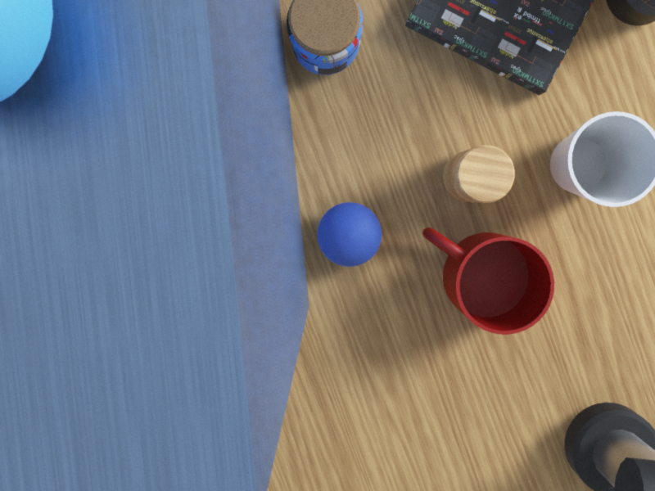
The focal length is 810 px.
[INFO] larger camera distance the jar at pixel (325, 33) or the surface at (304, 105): The surface at (304, 105)
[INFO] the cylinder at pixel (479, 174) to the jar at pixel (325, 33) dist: 17 cm
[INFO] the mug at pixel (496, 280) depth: 74 cm
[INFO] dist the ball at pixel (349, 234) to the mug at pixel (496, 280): 15 cm
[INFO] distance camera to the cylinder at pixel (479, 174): 65 cm
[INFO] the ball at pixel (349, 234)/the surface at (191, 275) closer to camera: The surface at (191, 275)
